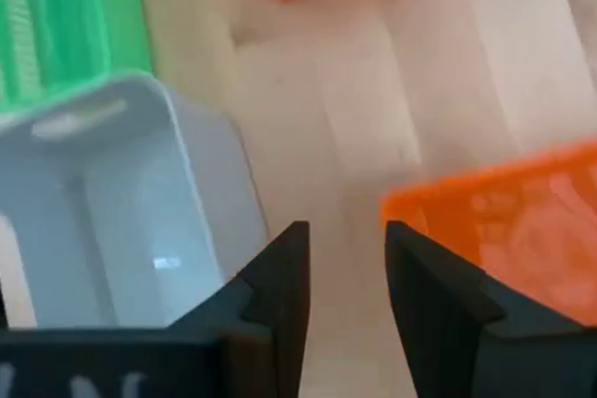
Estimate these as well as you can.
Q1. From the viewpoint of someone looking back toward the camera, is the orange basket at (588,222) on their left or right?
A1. left

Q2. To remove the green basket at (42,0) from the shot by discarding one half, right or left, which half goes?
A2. left

